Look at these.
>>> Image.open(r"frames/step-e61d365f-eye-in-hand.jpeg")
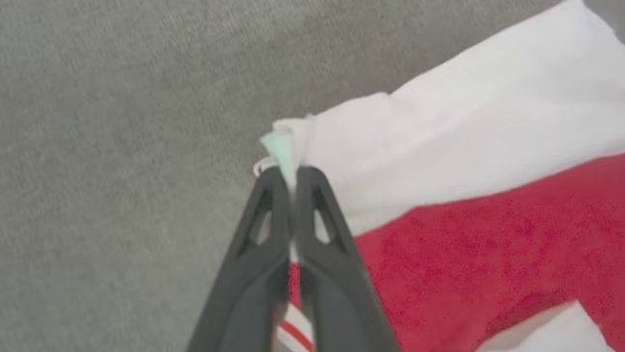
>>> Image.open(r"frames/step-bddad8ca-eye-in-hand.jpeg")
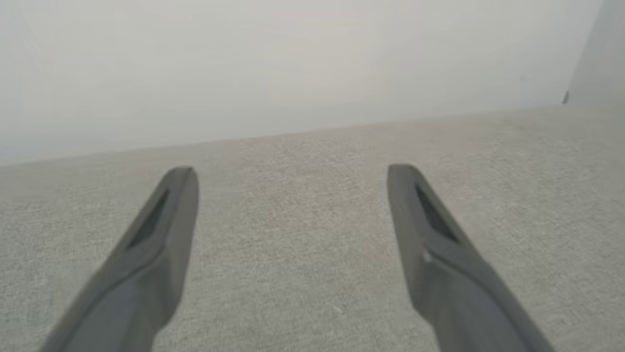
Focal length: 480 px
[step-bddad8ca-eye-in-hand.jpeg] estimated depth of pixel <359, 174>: 13 inches.
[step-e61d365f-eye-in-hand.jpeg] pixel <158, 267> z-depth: 9 inches.
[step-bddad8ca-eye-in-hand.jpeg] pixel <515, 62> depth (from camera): 25 inches.
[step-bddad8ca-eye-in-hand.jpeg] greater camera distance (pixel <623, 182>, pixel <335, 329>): Pixel <623, 182>.
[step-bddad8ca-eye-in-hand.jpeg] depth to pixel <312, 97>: 22 inches.
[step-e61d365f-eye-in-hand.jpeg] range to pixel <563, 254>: 10 inches.
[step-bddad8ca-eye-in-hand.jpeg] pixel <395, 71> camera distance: 23 inches.
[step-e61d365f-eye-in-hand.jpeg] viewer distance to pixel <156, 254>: 9 inches.
